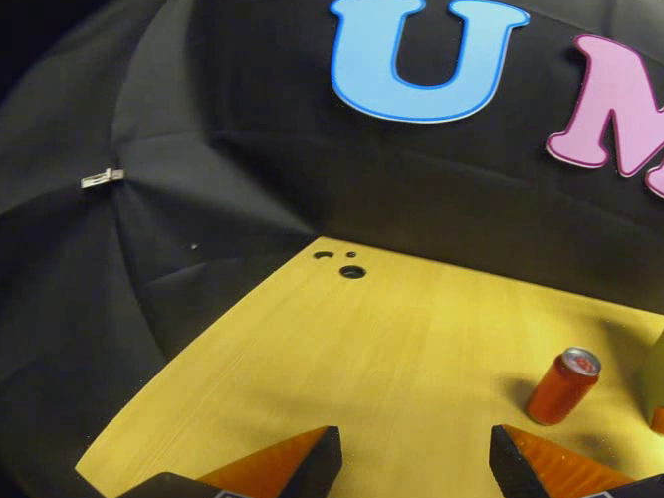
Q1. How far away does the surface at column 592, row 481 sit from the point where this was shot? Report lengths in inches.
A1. 2.0 inches

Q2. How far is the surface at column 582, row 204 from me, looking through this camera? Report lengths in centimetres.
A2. 43.7 centimetres

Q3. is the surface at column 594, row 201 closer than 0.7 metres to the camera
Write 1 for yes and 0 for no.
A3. 1

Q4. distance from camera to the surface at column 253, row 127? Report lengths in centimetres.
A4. 61.8 centimetres

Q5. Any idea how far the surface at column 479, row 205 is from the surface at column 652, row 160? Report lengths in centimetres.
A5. 35.7 centimetres

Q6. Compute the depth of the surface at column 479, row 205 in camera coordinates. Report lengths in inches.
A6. 21.2 inches

